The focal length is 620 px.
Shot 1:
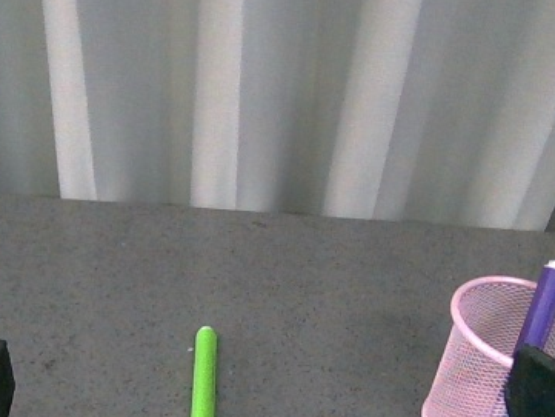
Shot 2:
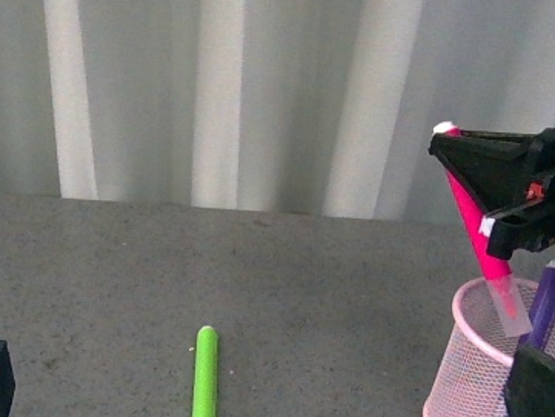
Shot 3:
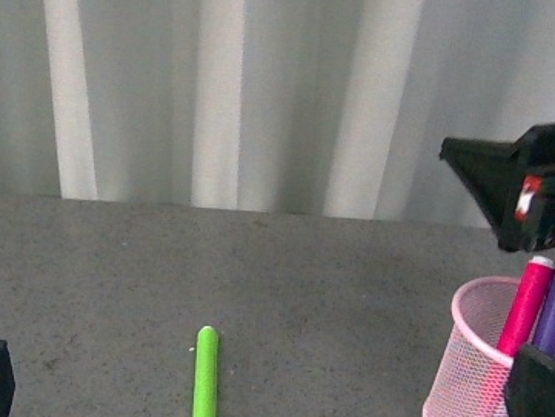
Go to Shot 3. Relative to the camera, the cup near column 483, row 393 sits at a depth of 37.4 centimetres.
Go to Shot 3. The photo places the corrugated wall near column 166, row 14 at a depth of 60.3 centimetres.
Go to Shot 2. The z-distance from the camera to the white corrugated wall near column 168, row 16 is 60.3 centimetres.
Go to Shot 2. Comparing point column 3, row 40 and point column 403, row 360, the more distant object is point column 3, row 40.
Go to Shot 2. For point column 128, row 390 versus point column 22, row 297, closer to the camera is point column 128, row 390.
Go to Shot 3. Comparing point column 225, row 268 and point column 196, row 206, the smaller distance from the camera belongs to point column 225, row 268.
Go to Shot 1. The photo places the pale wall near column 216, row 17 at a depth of 57.3 centimetres.
